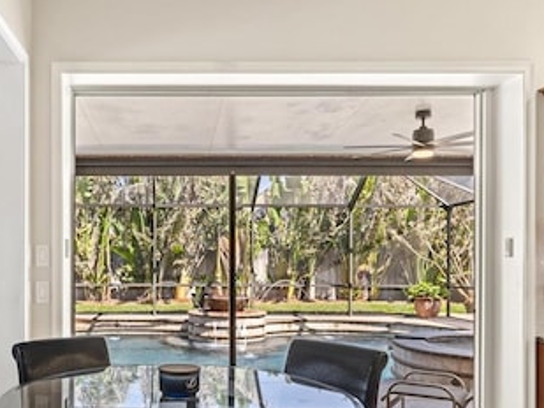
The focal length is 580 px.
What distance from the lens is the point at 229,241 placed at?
4.57 meters

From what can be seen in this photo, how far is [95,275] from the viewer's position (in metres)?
4.09

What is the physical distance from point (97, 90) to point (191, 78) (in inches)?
22.9

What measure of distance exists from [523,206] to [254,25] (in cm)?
177

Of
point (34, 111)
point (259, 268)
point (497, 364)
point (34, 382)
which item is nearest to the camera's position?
point (34, 382)

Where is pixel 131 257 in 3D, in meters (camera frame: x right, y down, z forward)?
(-1.07, 0.40, 4.28)

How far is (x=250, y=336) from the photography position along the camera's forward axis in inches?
180

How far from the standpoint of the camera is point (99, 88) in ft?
11.1

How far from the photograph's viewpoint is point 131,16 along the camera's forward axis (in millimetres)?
3203

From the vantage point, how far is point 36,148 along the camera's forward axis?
3.01 m

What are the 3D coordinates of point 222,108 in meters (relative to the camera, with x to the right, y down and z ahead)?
(-0.35, -0.65, 4.06)

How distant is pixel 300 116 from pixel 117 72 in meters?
1.50

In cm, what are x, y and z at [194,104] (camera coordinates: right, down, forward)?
(-54, -67, 400)

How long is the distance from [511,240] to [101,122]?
2755 mm

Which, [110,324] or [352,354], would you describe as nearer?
[352,354]

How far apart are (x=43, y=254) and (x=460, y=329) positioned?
337cm

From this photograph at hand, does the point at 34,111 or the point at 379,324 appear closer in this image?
the point at 34,111

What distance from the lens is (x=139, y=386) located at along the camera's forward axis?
219 centimetres

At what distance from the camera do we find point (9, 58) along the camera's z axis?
2.85m

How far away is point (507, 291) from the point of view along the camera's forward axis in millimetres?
3572

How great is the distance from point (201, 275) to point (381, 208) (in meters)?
1.55

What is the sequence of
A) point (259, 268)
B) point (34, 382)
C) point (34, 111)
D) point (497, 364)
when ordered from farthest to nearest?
point (259, 268)
point (497, 364)
point (34, 111)
point (34, 382)
